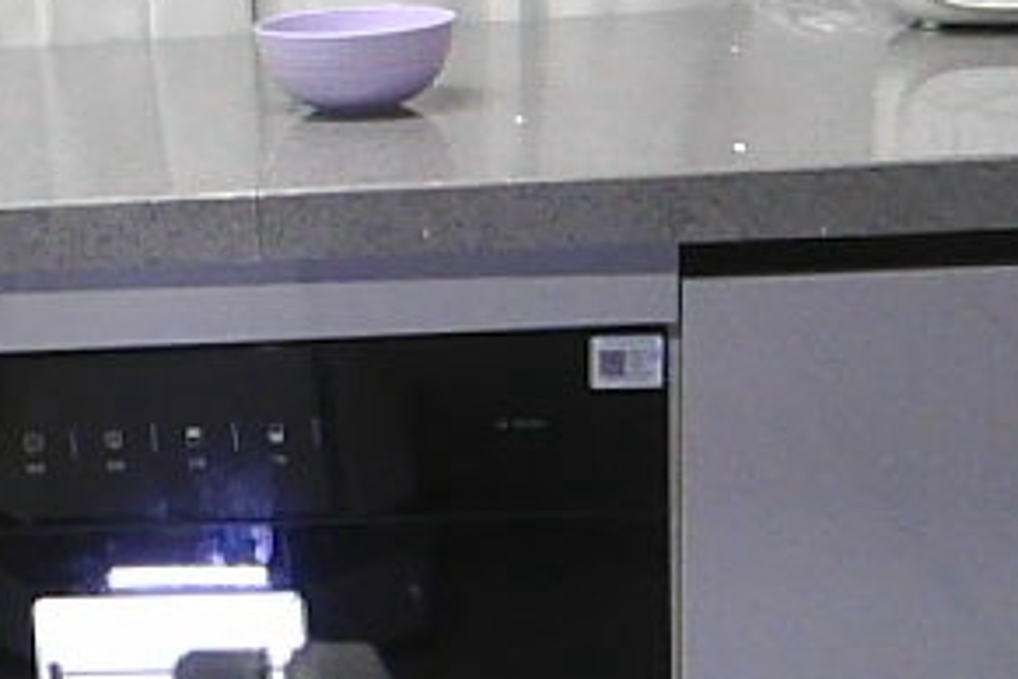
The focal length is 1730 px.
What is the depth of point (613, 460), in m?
0.983
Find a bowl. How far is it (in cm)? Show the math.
Pixel: (372, 54)
Edges: (265, 65), (447, 51)
Size in the image = √((447 − 265)² + (65 − 51)²) = 183 px
Real size ≈ 12.0 cm
Distance from the camera = focal length × real size / size in the image = 1730 × 12.0 / 183 = 113.4 cm
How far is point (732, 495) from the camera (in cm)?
98.1
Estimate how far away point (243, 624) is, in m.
0.943
